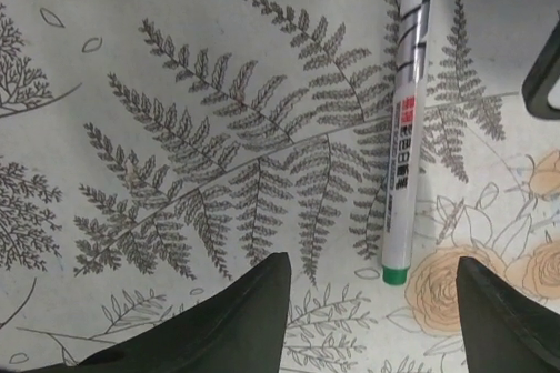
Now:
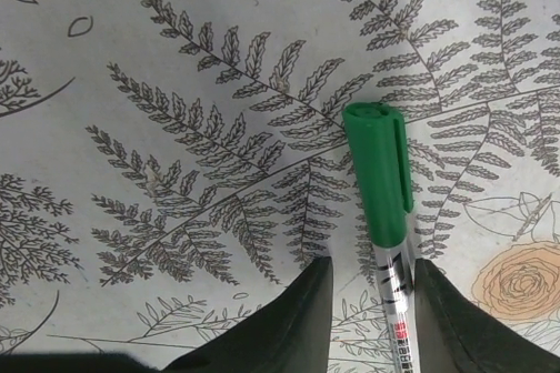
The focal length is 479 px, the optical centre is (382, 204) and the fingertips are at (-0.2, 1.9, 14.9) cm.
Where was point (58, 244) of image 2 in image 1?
[43, 231]
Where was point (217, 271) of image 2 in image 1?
[177, 264]
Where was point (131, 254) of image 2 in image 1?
[104, 243]
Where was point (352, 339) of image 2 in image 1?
[298, 345]
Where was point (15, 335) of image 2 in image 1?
out of view
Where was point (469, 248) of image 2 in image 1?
[398, 250]
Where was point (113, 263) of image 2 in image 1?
[88, 252]
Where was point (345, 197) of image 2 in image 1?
[289, 194]
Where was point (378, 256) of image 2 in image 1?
[318, 254]
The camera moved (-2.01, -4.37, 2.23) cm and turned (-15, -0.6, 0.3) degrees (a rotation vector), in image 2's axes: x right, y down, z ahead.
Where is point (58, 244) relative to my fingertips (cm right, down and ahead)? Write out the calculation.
Same point in image 1: (43, 231)
Lens distortion: small
Corrected for the turn = (43, 231) rotated by (15, 0.6, -0.3) degrees = (44, 106)
Disparity in y = 106 - 244 = -138 px
Pixels from centre = 106 - 204 = -98 px
Depth = (focal length * move down - pixels from centre * move ahead) / disparity = (479 * (-4.37) - (-98) * 2.23) / (-138) = (-2093.23 - (-218.54)) / (-138) = -1874.69 / (-138) = 13.6 cm
Right of the camera = (x - centre x) * depth / focal length = (58 - 382) * 13.6 / 479 = -9.2 cm
Down from the camera = (y - centre y) * depth / focal length = (244 - 204) * 13.6 / 479 = 1.1 cm
Offset = (right, down, depth) - fingertips = (-9.2, 1.1, 13.6) - (-0.2, 1.9, 14.9) = (-9.0, -0.8, -1.3) cm
Is that point where the fingertips would close? no
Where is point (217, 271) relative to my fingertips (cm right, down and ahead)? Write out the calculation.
Same point in image 1: (177, 264)
Lens distortion: small
Corrected for the turn = (177, 264) rotated by (15, 0.6, -0.3) degrees = (183, 139)
Disparity in y = 139 - 271 = -132 px
Pixels from centre = 139 - 204 = -65 px
Depth = (focal length * move down - pixels from centre * move ahead) / disparity = (479 * (-4.37) - (-65) * 2.23) / (-132) = (-2093.23 - (-144.95)) / (-132) = -1948.28 / (-132) = 14.8 cm
Right of the camera = (x - centre x) * depth / focal length = (217 - 382) * 14.8 / 479 = -5.1 cm
Down from the camera = (y - centre y) * depth / focal length = (271 - 204) * 14.8 / 479 = 2.1 cm
Offset = (right, down, depth) - fingertips = (-5.1, 2.1, 14.8) - (-0.2, 1.9, 14.9) = (-4.9, 0.2, -0.1) cm
Is that point where the fingertips would close? maybe
